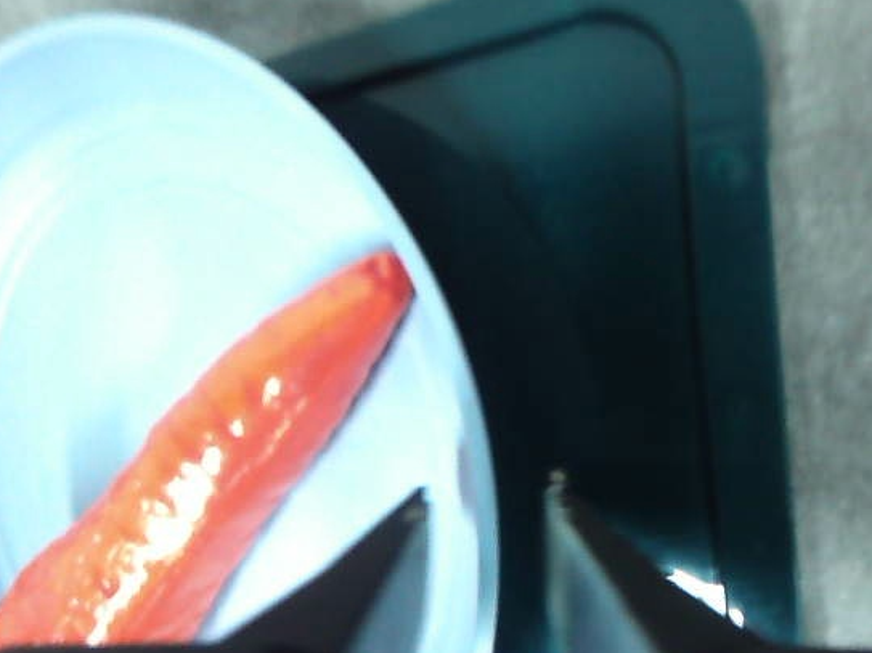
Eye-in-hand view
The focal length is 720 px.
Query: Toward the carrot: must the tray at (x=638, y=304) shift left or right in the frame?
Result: left
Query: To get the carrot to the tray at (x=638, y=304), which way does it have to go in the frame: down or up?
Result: up
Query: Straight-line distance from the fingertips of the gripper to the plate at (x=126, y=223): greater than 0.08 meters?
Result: yes
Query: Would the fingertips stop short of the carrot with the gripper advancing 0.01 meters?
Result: yes
